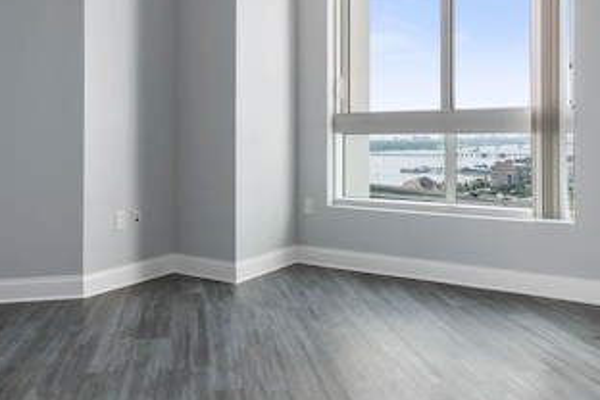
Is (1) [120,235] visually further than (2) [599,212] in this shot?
Yes

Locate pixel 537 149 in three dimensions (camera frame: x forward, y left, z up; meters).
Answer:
(3.43, -1.47, 0.32)

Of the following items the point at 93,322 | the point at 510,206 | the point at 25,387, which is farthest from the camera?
the point at 510,206

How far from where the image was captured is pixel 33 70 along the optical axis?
338cm

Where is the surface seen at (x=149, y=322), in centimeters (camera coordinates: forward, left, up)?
(307, 78, -63)

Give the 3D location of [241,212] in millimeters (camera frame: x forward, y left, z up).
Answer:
(3865, 388, -74)

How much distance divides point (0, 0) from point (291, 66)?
6.36 ft

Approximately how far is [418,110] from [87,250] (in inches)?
93.0

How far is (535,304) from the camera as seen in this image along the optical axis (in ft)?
10.6

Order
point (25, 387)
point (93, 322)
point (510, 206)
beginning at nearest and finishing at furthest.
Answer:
point (25, 387) < point (93, 322) < point (510, 206)

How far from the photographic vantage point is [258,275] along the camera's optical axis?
4.01 m

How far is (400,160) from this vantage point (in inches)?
163

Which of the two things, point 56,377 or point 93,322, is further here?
point 93,322

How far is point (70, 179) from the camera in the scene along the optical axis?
3.49 m

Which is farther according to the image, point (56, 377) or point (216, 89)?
point (216, 89)

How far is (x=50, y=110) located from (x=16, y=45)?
0.42 m

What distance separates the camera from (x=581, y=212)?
324 centimetres

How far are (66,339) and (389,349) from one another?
5.02ft

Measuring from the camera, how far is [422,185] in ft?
13.3

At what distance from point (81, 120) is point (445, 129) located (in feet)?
7.66

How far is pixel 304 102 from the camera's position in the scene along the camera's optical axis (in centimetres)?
429

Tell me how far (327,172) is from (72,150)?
1748 mm

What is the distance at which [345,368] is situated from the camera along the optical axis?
244 cm
